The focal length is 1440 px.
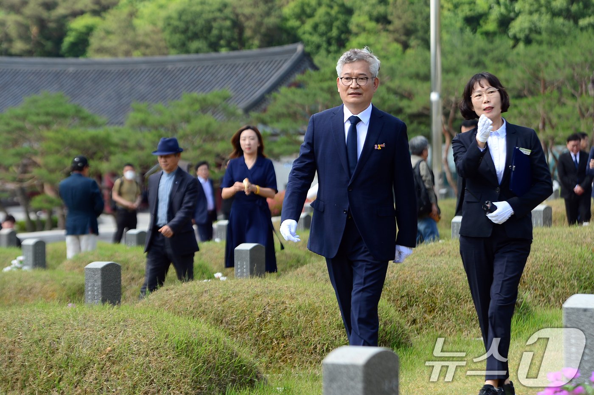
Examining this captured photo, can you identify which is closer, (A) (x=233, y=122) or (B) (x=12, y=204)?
(A) (x=233, y=122)

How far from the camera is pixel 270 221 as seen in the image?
15172 millimetres

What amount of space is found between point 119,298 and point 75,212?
8293 millimetres

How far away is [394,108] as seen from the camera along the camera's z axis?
1880 inches

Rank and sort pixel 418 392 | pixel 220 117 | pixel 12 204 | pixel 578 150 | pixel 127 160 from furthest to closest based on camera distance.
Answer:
pixel 12 204
pixel 220 117
pixel 127 160
pixel 578 150
pixel 418 392

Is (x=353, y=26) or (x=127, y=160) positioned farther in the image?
(x=353, y=26)

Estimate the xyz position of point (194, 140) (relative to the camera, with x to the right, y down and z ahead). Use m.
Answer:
(-3.08, -1.71, 43.03)

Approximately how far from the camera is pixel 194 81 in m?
65.7

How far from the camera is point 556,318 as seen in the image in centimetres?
1164

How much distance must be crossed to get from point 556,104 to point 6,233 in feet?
61.8

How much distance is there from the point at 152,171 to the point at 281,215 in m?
32.6

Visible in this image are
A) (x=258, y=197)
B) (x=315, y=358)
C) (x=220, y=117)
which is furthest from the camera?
(x=220, y=117)

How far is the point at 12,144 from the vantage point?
43.1 metres

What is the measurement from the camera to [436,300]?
1184 cm

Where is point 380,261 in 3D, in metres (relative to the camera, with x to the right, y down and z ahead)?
(0.45, 0.35, 7.77)

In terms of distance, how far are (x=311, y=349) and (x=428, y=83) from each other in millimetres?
38333

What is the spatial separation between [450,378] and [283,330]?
4.91ft

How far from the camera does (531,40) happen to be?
51.6 meters

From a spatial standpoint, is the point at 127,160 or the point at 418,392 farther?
the point at 127,160

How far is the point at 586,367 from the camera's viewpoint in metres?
5.96

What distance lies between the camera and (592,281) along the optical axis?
521 inches

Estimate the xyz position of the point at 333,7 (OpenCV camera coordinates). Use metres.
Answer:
(1.95, -10.10, 76.37)

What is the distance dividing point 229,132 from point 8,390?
116 ft
